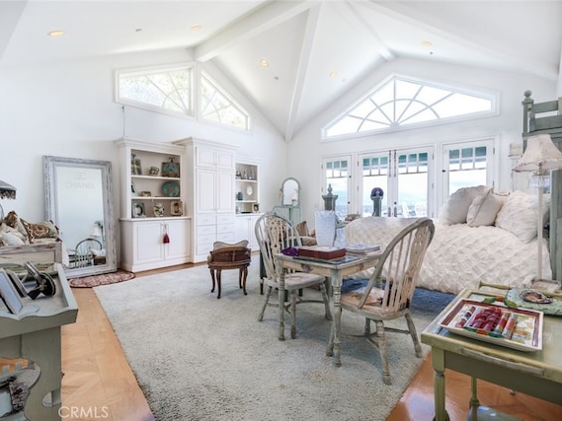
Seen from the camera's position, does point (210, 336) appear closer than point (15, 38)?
Yes

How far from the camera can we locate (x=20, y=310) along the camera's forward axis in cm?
104

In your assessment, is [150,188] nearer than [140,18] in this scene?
No

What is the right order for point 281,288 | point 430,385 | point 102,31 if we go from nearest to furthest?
1. point 430,385
2. point 281,288
3. point 102,31

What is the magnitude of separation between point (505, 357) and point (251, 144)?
6.64 metres

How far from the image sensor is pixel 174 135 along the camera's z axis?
18.8ft

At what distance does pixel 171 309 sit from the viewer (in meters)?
3.15

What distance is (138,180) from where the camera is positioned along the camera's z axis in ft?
17.5

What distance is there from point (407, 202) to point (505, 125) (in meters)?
2.03

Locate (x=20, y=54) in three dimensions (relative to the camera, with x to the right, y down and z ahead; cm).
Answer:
(-318, -191, 373)

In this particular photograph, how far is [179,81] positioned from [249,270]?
12.8 ft

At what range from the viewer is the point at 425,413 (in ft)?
5.12

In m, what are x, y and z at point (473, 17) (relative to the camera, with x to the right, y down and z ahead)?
(2.29, -2.30, 3.54)

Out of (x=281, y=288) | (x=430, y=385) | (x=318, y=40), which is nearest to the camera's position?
(x=430, y=385)

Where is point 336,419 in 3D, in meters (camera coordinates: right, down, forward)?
(0.28, 1.06, 1.52)

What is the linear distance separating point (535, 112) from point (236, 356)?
298cm

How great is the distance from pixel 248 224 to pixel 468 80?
5055 mm

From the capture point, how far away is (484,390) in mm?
1732

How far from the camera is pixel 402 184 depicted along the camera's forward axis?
6.08 m

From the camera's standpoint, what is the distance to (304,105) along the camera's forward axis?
6744 millimetres

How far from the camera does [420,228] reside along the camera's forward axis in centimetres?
184

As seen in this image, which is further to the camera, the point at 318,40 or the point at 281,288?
the point at 318,40

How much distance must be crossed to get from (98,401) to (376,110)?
21.4 feet
